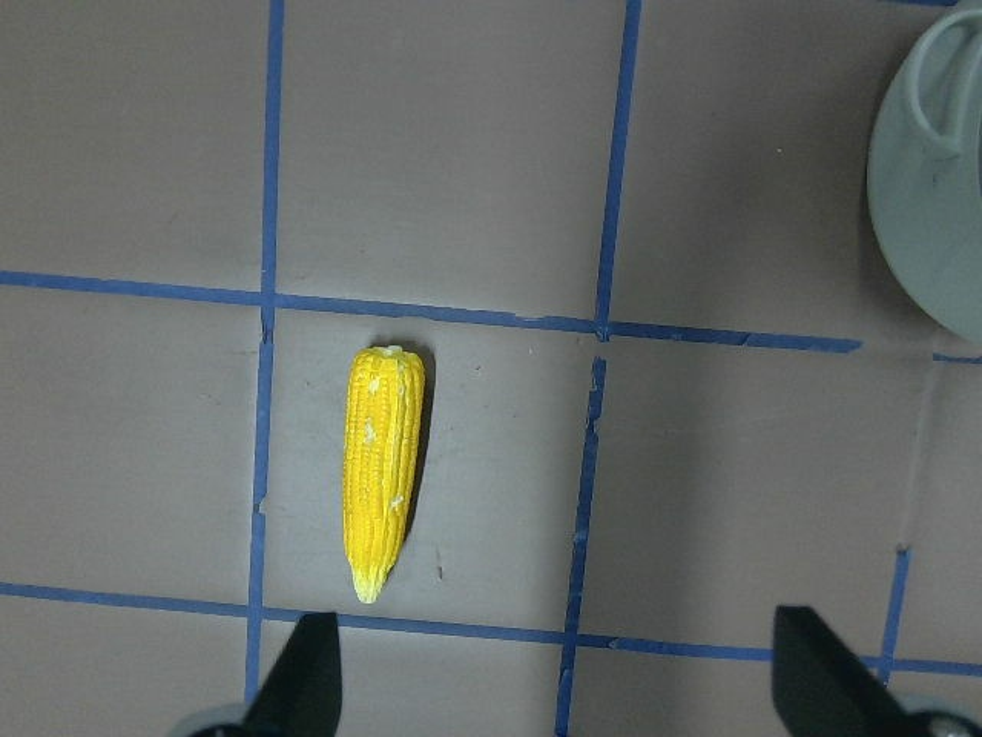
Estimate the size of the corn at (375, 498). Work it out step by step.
True size: about 17.8 cm
Opposite edges: (366, 602), (389, 347)
Size in pixels = sqrt((389 - 366)^2 + (602 - 347)^2) = 256 px
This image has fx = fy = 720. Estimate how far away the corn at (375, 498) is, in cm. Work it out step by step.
Distance = focal length * true size / size in pixels = 720 * 17.8 / 256 = 50.1 cm
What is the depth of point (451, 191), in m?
0.48
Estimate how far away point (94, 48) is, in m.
0.47
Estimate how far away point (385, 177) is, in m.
0.48
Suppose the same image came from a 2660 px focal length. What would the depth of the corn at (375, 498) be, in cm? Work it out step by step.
Distance = focal length * true size / size in pixels = 2660 * 17.8 / 256 = 185.0 cm
